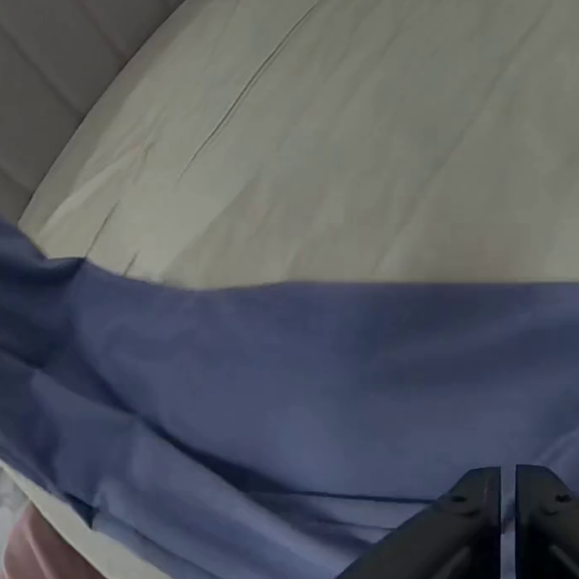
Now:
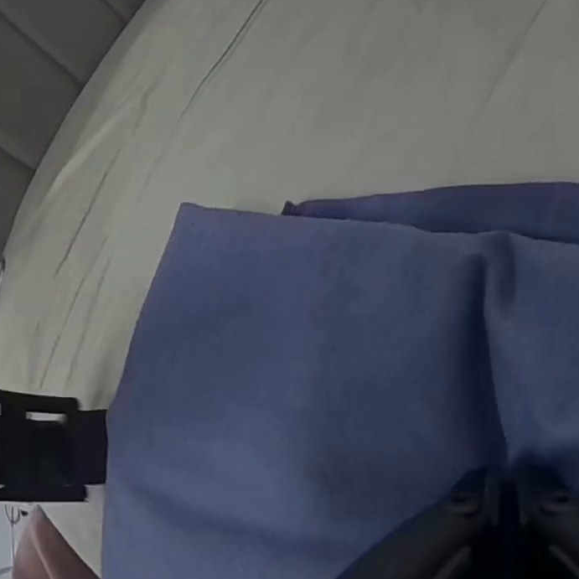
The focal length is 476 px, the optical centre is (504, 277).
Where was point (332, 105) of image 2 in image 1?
[303, 195]
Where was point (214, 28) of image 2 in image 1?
[210, 96]
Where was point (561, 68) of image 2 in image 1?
[471, 187]
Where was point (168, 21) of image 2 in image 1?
[167, 74]
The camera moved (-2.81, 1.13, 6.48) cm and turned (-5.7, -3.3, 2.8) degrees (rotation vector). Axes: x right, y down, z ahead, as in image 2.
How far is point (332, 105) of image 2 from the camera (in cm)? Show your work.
Same point in image 1: (303, 195)
Lens distortion: too large to triangulate
Estimated depth ≈ 21.0 cm
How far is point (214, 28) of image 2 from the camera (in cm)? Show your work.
Same point in image 1: (210, 96)
Lens distortion: too large to triangulate
Estimated depth ≈ 32.8 cm
